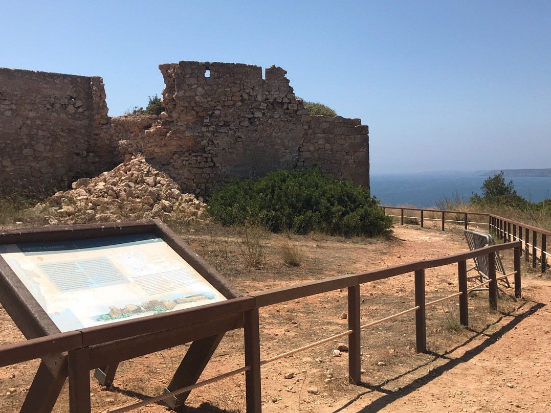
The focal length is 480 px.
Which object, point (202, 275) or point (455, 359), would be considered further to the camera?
point (455, 359)

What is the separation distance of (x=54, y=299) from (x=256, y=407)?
1.40 m

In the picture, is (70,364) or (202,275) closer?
(70,364)

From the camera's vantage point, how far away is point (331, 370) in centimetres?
436

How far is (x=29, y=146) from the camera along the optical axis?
13403 mm

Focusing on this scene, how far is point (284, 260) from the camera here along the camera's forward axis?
8774 millimetres

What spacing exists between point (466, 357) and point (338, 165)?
11172 mm

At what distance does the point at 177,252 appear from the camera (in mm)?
3673

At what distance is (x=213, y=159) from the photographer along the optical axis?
47.4 feet

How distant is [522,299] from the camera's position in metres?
6.79

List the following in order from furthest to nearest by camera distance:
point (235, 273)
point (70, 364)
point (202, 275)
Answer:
point (235, 273) → point (202, 275) → point (70, 364)

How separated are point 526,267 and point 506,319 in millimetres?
3555

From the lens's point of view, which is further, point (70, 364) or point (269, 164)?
point (269, 164)

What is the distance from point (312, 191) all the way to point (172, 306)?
33.5 ft

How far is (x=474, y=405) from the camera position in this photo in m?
3.61

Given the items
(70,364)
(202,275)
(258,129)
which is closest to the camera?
(70,364)

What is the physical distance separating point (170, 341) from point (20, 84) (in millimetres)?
12750

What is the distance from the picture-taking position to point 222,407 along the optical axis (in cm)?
375

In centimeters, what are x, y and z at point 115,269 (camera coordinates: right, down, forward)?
(-107, 42, 322)

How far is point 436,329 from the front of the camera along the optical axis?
554cm

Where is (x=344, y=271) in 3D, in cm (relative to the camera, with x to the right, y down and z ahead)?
(122, 116, 856)

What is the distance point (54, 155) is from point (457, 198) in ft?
50.2

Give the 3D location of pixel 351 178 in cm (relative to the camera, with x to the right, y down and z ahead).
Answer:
(241, -89, 1537)
